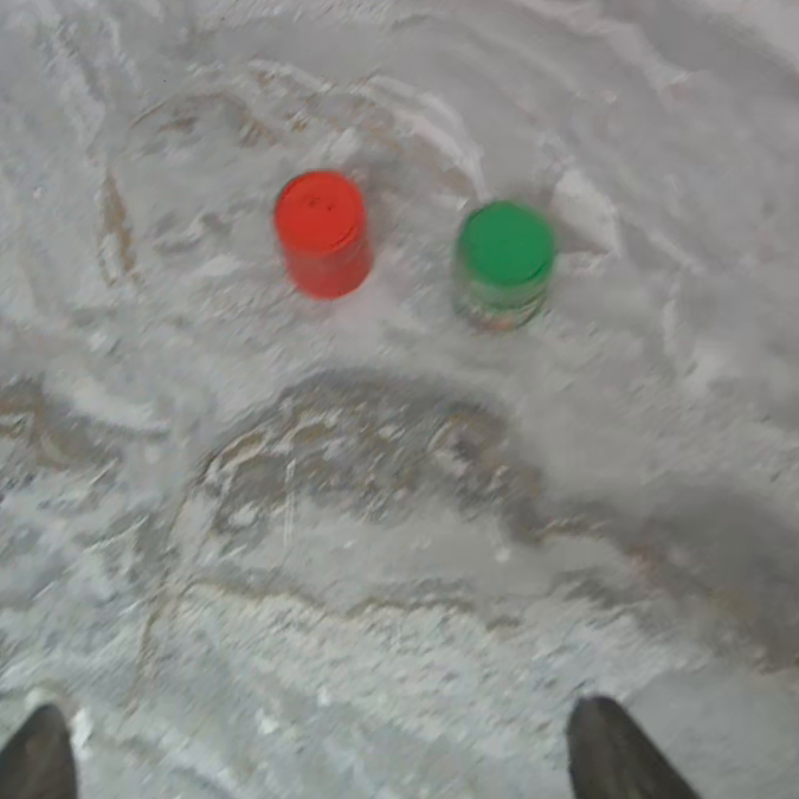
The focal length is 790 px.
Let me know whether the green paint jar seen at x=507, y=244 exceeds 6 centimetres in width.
no
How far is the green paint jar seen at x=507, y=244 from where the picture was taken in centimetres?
26.6 centimetres
